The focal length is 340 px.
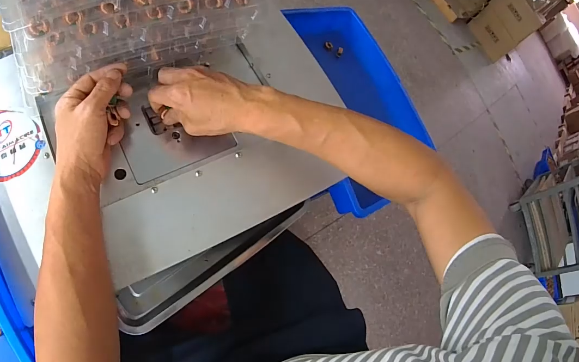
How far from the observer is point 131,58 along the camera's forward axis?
350mm

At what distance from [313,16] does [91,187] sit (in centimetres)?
61.6

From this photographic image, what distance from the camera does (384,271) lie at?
1326 millimetres

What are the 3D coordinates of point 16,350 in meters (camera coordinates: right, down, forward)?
(-0.243, 0.164, 0.204)

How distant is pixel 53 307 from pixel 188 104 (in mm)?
244

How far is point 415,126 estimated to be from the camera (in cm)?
70.6

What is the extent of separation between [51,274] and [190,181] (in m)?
0.184

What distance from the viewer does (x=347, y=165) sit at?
360 millimetres

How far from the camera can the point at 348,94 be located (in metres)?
0.742

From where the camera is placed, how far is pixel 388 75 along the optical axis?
2.327 feet

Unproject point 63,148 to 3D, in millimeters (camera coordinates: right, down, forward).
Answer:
(-213, -34, 267)

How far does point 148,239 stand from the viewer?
328 mm

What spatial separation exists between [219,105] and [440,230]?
0.854 ft

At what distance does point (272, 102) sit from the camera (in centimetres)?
34.9

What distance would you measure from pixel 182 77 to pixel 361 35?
533mm

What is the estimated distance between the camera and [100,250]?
0.280 metres

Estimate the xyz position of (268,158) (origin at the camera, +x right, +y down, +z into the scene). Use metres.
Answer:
(-0.027, -0.028, 0.432)
